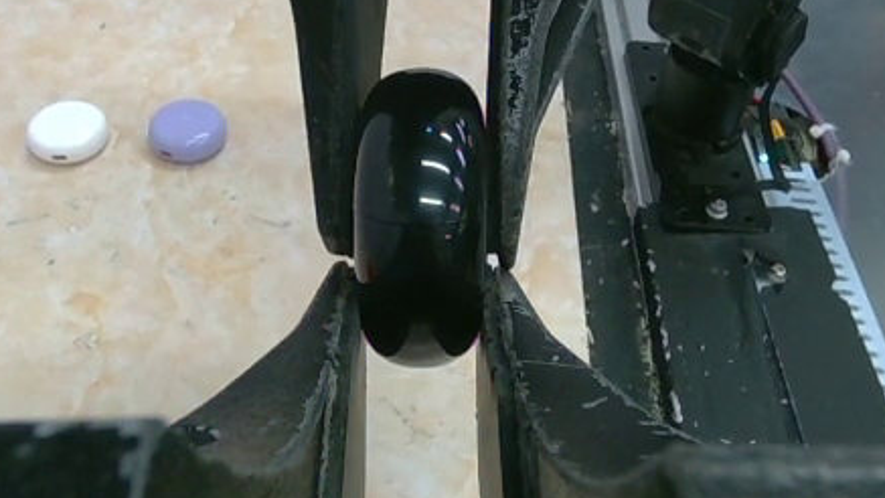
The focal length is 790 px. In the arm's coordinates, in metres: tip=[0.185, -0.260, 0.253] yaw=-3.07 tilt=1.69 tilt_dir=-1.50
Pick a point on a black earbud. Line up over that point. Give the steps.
Black earbud: at (420, 169)
Spot straight below the gripper: (428, 287)
Error right in the image ≈ -0.002 m
Error up in the image ≈ -0.009 m (as if seen from straight overhead; perspective puts the point's pixel above the landing spot)
Image right, in the arm's axes = (cos(yaw), sin(yaw)) = (cos(-3.07), sin(-3.07)) = (-0.997, -0.072)
Image up, in the arm's axes = (-sin(yaw), cos(yaw)) = (0.072, -0.997)
Move = error right × image right + error up × image up = -0.002 × (-0.997, -0.072) + (-0.009) × (0.072, -0.997) = (0.001, 0.009) m
Target = tip + move = (0.185, -0.260) + (0.001, 0.009) = (0.186, -0.251) m
Distance to move = √(0.001² + 0.009²) = 0.009 m
Lined up before the move (within 0.02 m)? 0.009 < 0.02, so yes
